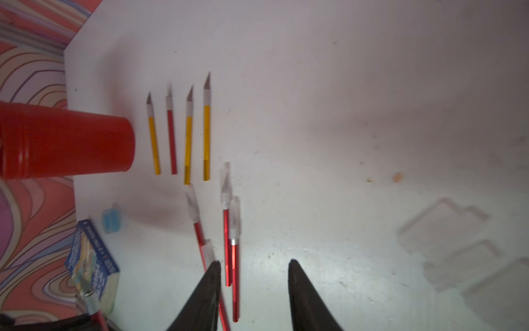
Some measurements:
For alignment with the translucent protective cap near <235, 202>, the direction of travel is left.
Ignoring sideways offset, the translucent protective cap near <235, 202> is ahead of the fingertips along the tool axis by 5.1 inches.
Along where the gripper points, the separation between its tips and the small blue tape roll near <111, 216> is 9.7 inches.
Seen from the wrist camera, the small blue tape roll near <111, 216> is offset from the fingertips by 12.4 inches left.
